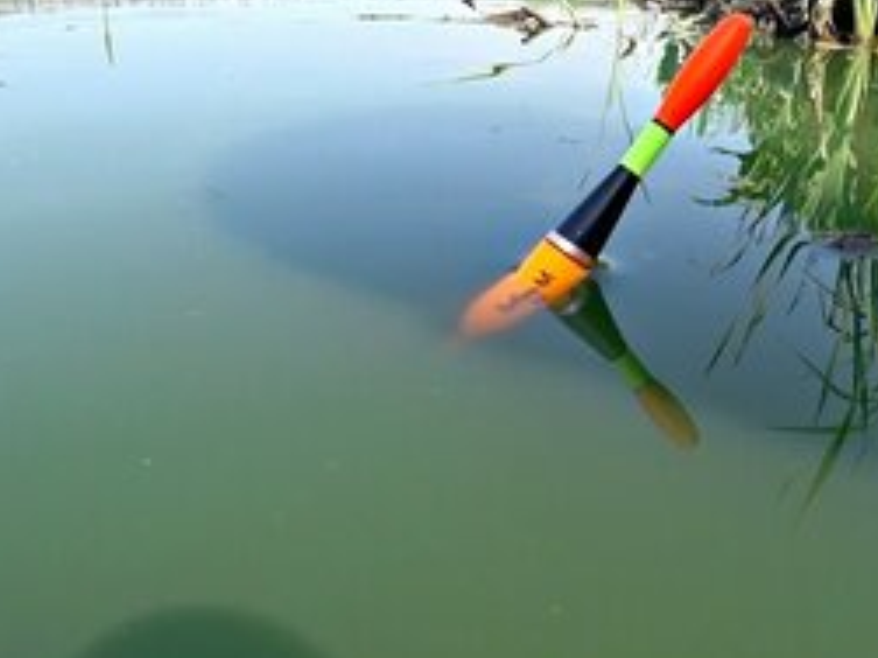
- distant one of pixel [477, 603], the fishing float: The fishing float
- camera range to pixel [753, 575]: 28.2 centimetres
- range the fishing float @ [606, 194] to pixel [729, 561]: 20.4 centimetres
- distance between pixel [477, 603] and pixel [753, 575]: 7.1 centimetres
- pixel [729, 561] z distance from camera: 28.7 centimetres
